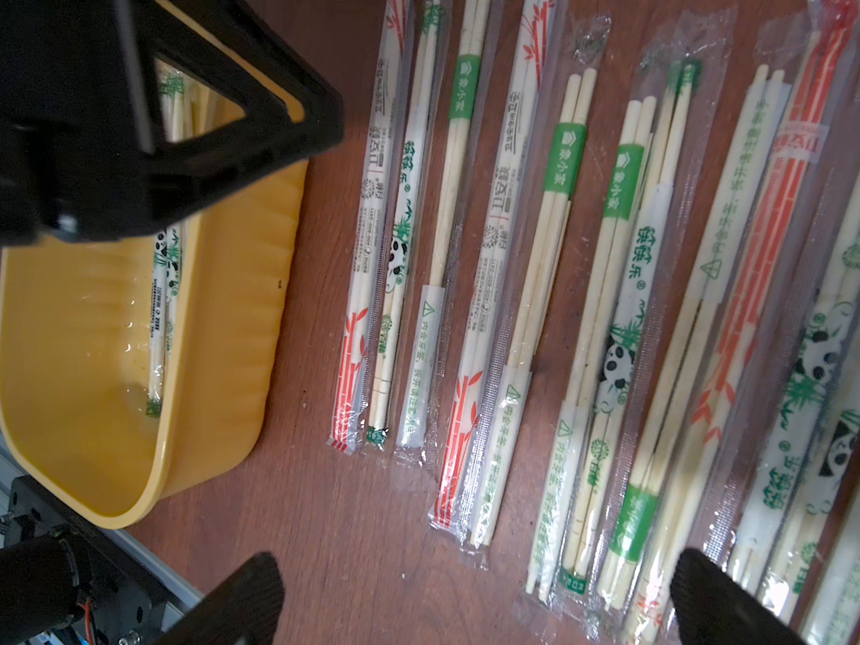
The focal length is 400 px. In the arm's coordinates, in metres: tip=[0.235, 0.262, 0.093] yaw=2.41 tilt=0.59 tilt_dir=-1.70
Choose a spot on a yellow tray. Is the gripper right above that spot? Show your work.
Yellow tray: pixel (109, 457)
Where the gripper would land: (550, 482)
Error right in the image: about -0.265 m
Error up in the image: about -0.010 m, after correcting for the viewing angle (in raw pixels, the point is above the landing spot)
Image right, in the arm's axes = (cos(yaw), sin(yaw)) = (cos(2.41), sin(2.41)) = (-0.744, 0.668)
Image up, in the arm's axes = (-sin(yaw), cos(yaw)) = (-0.668, -0.744)
Move = error right * image right + error up * image up = -0.265 * (-0.744, 0.668) + (-0.010) * (-0.668, -0.744) = (0.204, -0.170) m
Target = tip + move = (0.235, 0.262) + (0.204, -0.170) = (0.439, 0.092) m
Distance to move = sqrt(0.204^2 + (-0.170)^2) = 0.266 m
Lined up (within 0.02 m)? 0.266 >= 0.02, so no
